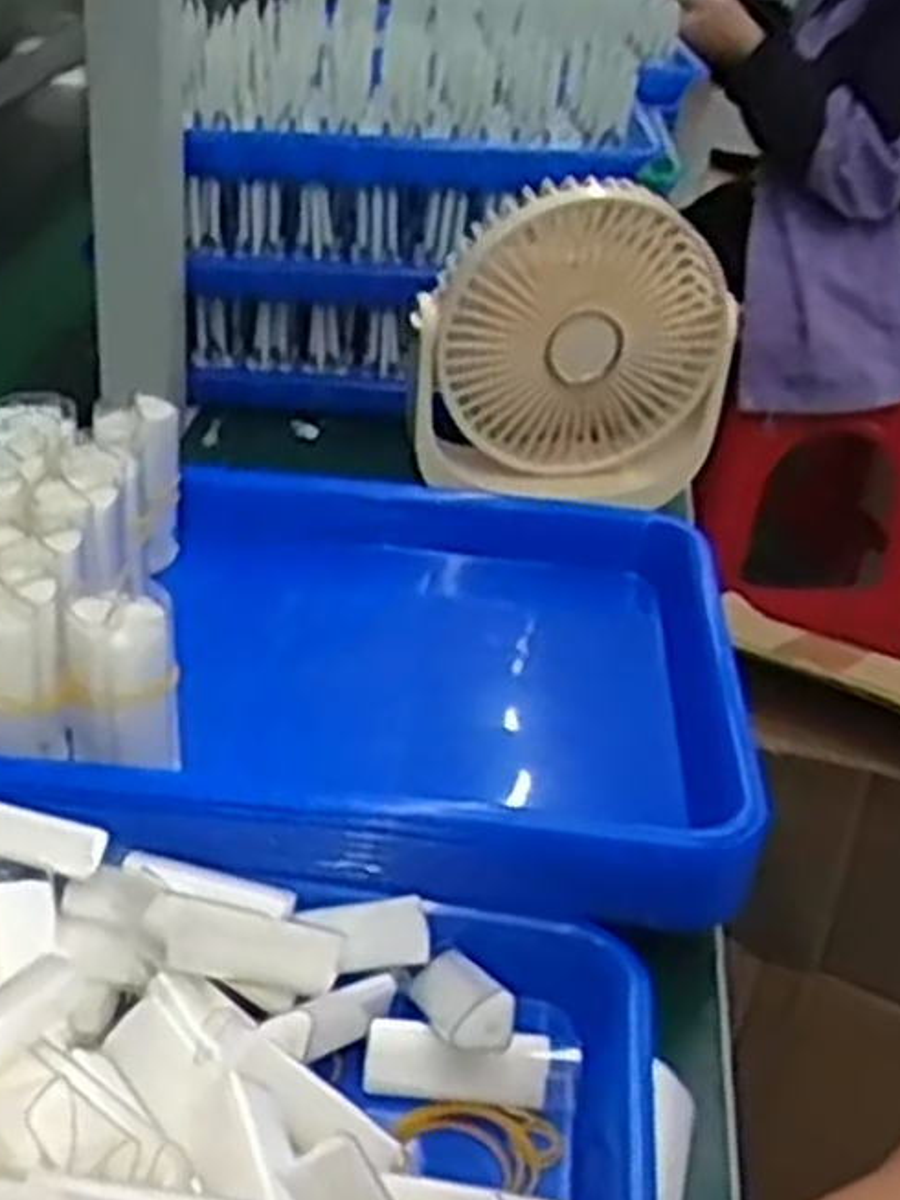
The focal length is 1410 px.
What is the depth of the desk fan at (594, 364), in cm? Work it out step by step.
Edge pixels: (588, 179), (588, 504)
Actual size: about 17.1 cm
Apparent size = 504 - 179 = 325 px
Distance = focal length * actual size / apparent size = 1410 * 17.1 / 325 = 74.2 cm
